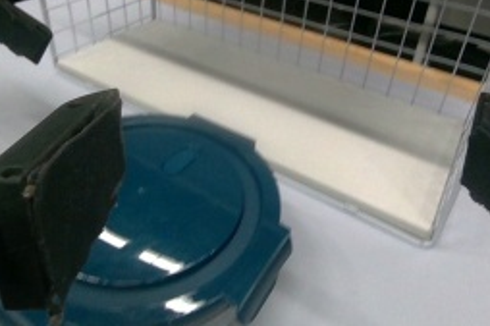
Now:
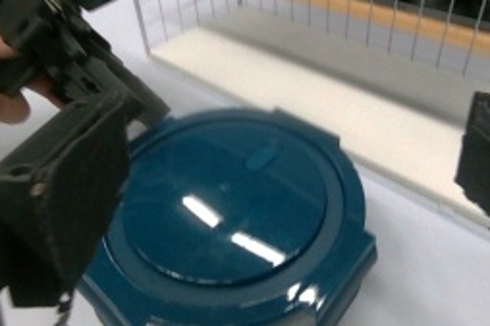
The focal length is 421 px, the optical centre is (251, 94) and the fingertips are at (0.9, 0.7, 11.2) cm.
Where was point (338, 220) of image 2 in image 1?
[255, 218]
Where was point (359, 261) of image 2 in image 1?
[276, 253]
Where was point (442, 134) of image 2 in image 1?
[347, 140]
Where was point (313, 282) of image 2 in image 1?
[232, 276]
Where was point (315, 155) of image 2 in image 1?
[232, 158]
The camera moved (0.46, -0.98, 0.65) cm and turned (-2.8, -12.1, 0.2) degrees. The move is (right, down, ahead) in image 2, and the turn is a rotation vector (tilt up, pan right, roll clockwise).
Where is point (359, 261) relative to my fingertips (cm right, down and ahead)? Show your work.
Match in image 1: (276, 253)
Lens distortion: small
Corrected for the turn = (276, 253) rotated by (2.8, 12.1, -0.2) degrees = (367, 235)
Parallax in y = 235 - 261 = -26 px
Pixels from centre = 235 - 94 = 141 px
Depth = (focal length * move down - pixels from centre * move ahead) / parallax = (421 * (-0.98) - 141 * 0.65) / (-26) = (-412.58 - 91.65) / (-26) = -504.23 / (-26) = 19.4 cm
Right of the camera = (x - centre x) * depth / focal length = (359 - 251) * 19.4 / 421 = 5.0 cm
Down from the camera = (y - centre y) * depth / focal length = (261 - 94) * 19.4 / 421 = 7.7 cm
From the fingertips = (right, down, depth) - fingertips = (5.0, 7.7, 19.4) - (0.9, 0.7, 11.2) = (4.1, 7.0, 8.2) cm
Would the fingertips close on that exact spot? no
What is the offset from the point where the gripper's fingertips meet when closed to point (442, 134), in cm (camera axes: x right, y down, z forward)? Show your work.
Match in image 1: (347, 140)
Lens distortion: small
Corrected for the turn = (347, 140) rotated by (2.8, 12.1, -0.2) degrees = (446, 121)
Parallax in y = 121 - 134 = -13 px
Pixels from centre = 121 - 94 = 27 px
Depth = (focal length * move down - pixels from centre * move ahead) / parallax = (421 * (-0.98) - 27 * 0.65) / (-13) = (-412.58 - 17.55) / (-13) = -430.13 / (-13) = 33.1 cm
Right of the camera = (x - centre x) * depth / focal length = (442 - 251) * 33.1 / 421 = 15.0 cm
Down from the camera = (y - centre y) * depth / focal length = (134 - 94) * 33.1 / 421 = 3.1 cm
From the fingertips = (right, down, depth) - fingertips = (15.0, 3.1, 33.1) - (0.9, 0.7, 11.2) = (14.1, 2.4, 21.9) cm
Would the fingertips close on that exact spot? no
